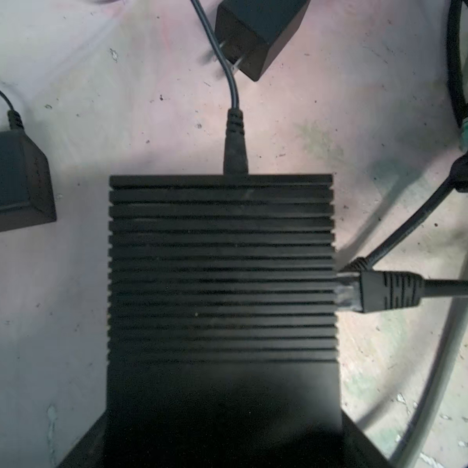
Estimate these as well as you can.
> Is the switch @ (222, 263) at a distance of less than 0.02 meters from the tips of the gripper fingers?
No.
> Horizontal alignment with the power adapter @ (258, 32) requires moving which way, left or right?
The power adapter @ (258, 32)? right.
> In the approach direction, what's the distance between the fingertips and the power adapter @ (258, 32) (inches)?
About 4.4 inches along the axis.
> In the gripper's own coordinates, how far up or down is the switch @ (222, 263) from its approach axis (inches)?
It's 2.0 inches up in the gripper's frame.
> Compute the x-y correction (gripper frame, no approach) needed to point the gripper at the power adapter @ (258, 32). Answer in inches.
Go 0.9 inches right and 4.9 inches up.
